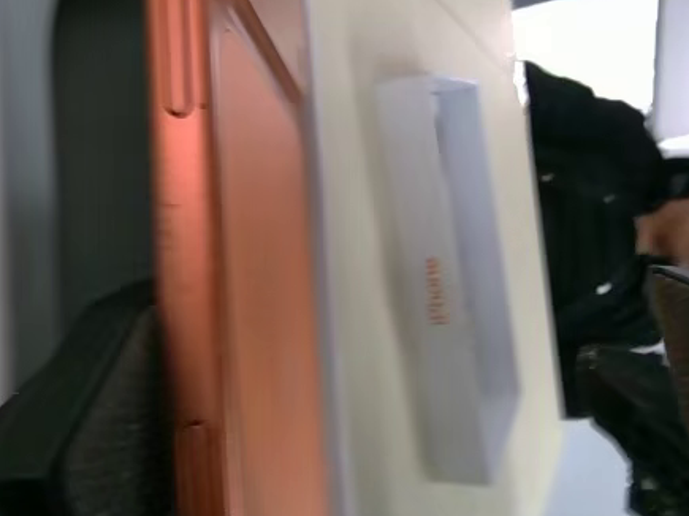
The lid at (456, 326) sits 28 cm from the camera.
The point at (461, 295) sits 28 cm from the camera.
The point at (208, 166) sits 8 cm from the camera.
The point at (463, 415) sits 29 cm from the camera.
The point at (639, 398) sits 19 cm from the camera.
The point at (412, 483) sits 28 cm from the camera.
